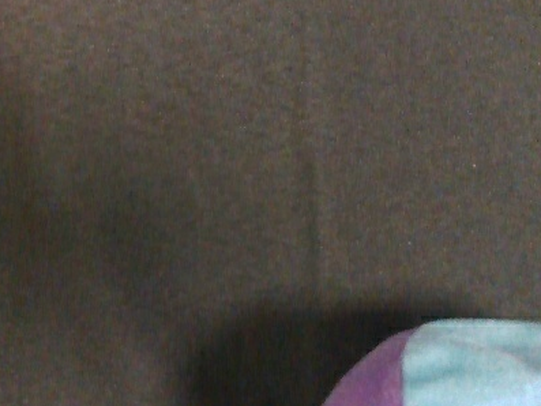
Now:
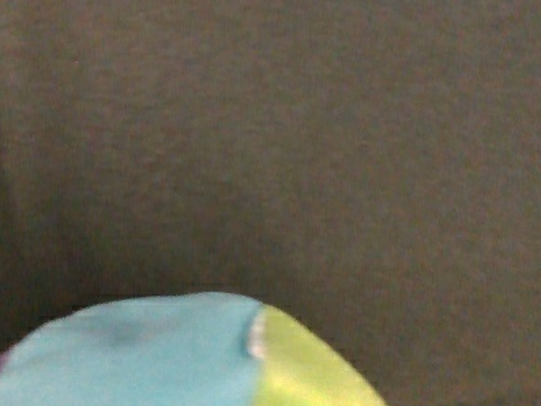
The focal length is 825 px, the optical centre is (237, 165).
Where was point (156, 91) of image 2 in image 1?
[478, 106]
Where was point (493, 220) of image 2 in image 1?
out of view
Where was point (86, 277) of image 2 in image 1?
[387, 288]
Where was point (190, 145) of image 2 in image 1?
[508, 164]
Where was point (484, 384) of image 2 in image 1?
out of view
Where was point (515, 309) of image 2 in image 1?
out of view
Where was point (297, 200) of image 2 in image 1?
out of view
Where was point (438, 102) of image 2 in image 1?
out of view
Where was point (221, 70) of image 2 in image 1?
out of view
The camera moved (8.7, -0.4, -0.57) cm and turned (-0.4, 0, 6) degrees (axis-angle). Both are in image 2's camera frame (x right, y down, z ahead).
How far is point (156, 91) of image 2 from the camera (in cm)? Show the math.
Match in image 1: (478, 106)
Lens distortion: small
Without the rotation = (478, 106) rotated by (0.4, 0, -6) degrees = (470, 75)
Disparity in x = 470 − 156 = 314 px
Pixels from centre = 470 − 237 = 233 px
Depth = (focal length × move right − pixels from centre × move ahead) / disparity = (825 × 8.7 − 233 × (-0.57)) / 314 = (7177.5 − (-132.81)) / 314 = 7310.31 / 314 = 23.3 cm
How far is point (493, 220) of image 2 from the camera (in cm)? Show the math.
Match in image 1: out of view, so can't triangulate
Depth ≈ 23.2 cm
